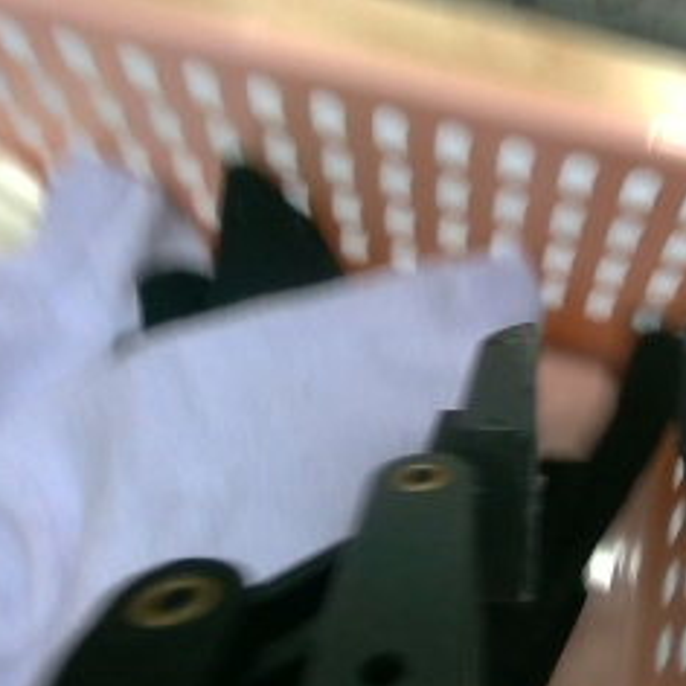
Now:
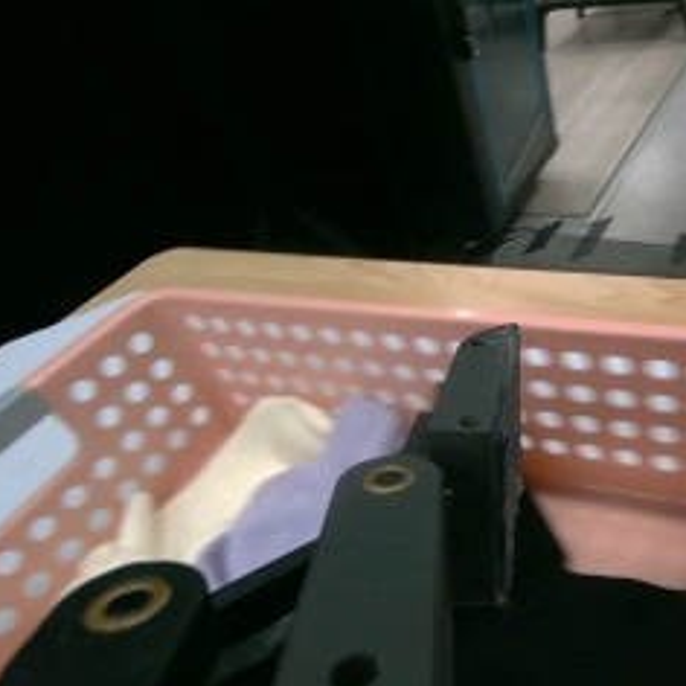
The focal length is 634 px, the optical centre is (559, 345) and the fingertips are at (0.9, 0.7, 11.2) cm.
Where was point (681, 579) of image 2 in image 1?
[566, 433]
